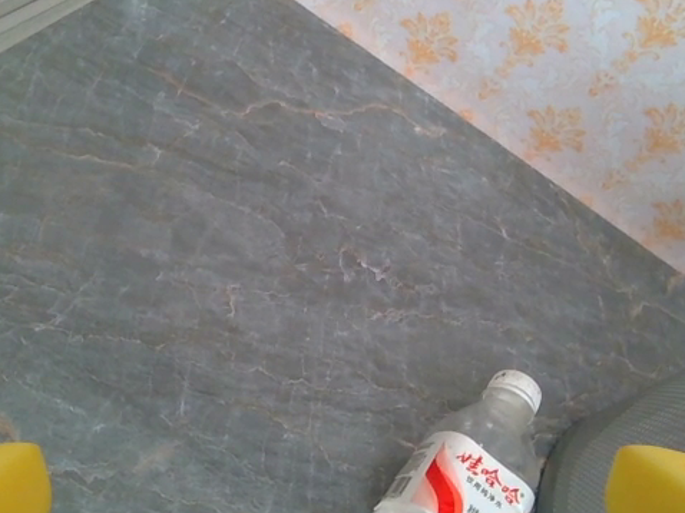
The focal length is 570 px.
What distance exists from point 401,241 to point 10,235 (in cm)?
25.9

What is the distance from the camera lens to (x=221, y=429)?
11.91 inches

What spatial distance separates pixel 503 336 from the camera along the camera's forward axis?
418 millimetres

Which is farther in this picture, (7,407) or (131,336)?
(131,336)

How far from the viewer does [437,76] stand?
533mm

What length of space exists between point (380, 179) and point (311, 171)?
2.32 inches

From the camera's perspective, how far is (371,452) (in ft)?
1.086

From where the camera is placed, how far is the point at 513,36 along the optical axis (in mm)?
481

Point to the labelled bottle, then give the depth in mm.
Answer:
(465, 497), 276 mm

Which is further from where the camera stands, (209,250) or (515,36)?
(515,36)

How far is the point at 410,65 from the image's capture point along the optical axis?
1.755ft

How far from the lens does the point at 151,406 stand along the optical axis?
0.293 m

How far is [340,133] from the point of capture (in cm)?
45.8

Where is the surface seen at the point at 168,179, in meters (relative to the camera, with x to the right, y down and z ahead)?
(-0.115, -0.051, 0.368)

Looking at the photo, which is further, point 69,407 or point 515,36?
point 515,36

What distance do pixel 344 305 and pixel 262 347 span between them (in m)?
0.066

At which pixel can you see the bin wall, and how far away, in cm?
(585,486), 33.7 cm

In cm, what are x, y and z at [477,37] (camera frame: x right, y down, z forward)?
(11.7, -19.0, 49.4)

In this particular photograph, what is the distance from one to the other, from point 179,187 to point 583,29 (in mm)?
340
